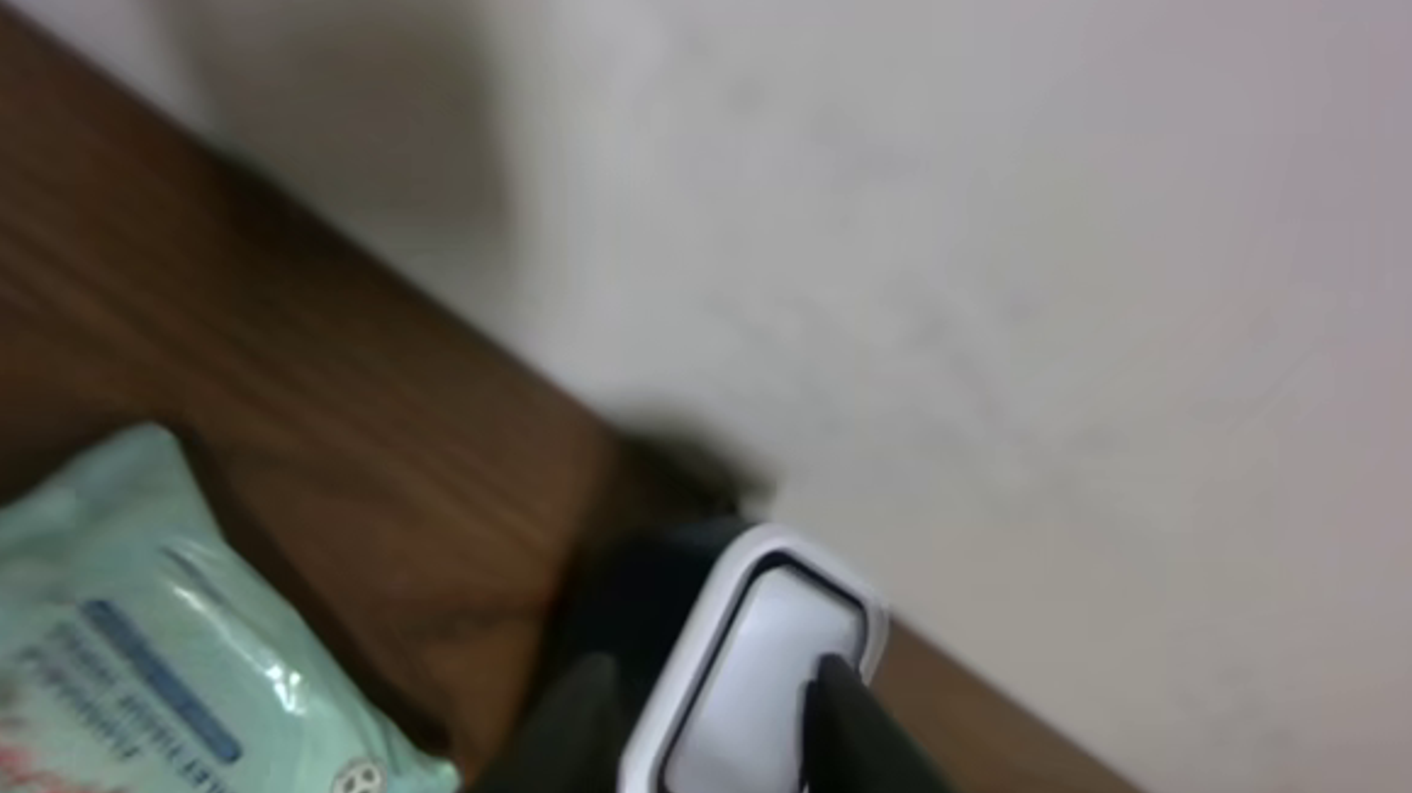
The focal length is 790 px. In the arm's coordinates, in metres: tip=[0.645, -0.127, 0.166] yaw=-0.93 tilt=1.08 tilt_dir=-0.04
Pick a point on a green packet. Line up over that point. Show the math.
Green packet: at (149, 723)
Spot straight below the gripper: (225, 671)
Error right in the picture: about -0.013 m
Error up in the picture: about -0.011 m
Picture right, in the arm's axes = (cos(yaw), sin(yaw)) = (cos(-0.93), sin(-0.93)) = (0.598, -0.802)
Picture up, in the arm's axes = (-sin(yaw), cos(yaw)) = (0.802, 0.598)
Move = error right * picture right + error up * picture up = -0.013 * (0.598, -0.802) + (-0.011) * (0.802, 0.598) = (-0.017, 0.004) m
New position = tip + move = (0.645, -0.127) + (-0.017, 0.004) = (0.628, -0.123) m
Distance to move = sqrt((-0.017)^2 + 0.004^2) = 0.017 m
Lined up to begin with (within 0.02 m)? 0.017 < 0.02, so yes
